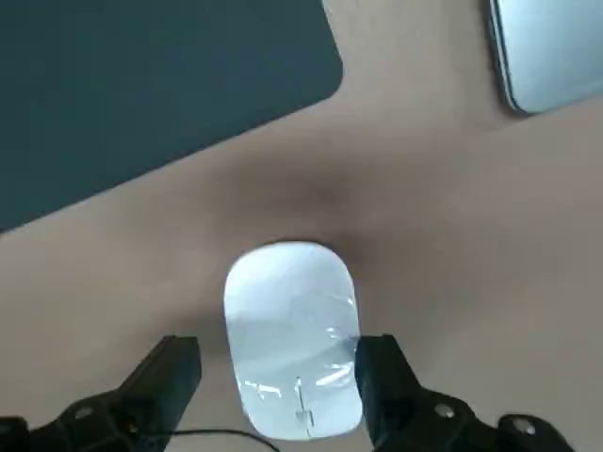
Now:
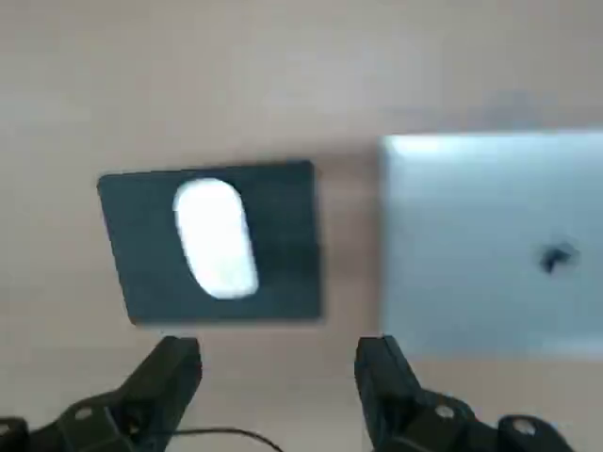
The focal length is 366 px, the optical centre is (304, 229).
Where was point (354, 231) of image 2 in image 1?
out of view
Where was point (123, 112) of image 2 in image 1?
out of view
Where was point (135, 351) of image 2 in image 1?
out of view
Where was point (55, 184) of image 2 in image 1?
out of view
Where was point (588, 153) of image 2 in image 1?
out of view
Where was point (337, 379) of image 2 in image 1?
[423, 241]
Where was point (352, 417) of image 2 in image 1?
[479, 323]
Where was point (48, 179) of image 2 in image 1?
out of view
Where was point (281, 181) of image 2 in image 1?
out of view
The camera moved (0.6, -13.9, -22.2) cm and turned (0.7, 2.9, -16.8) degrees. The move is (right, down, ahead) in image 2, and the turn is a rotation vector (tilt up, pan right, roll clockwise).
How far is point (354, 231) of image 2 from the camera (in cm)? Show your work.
Same point in image 1: out of view, so can't triangulate
Estimated depth ≈ 33.8 cm
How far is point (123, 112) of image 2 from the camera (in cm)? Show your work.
Same point in image 1: out of view, so can't triangulate
Estimated depth ≈ 31.9 cm
